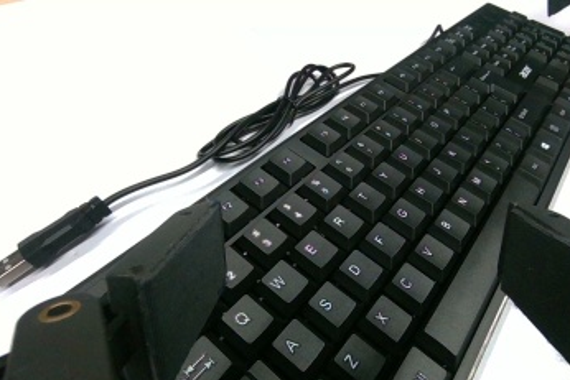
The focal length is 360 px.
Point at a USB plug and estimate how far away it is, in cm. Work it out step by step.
Pixel: (53, 240)
Endpoints: (42, 230), (58, 254)
Size in the image = √((58 - 42)² + (254 - 230)²) = 29 px
True size ≈ 1.2 cm
Distance from the camera = focal length × true size / size in the image = 360 × 1.2 / 29 = 14.9 cm
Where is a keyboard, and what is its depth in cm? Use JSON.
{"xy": [356, 311], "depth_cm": 13.4}
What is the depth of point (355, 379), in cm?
11.7
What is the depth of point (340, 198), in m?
0.169
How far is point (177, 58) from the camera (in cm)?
26.1
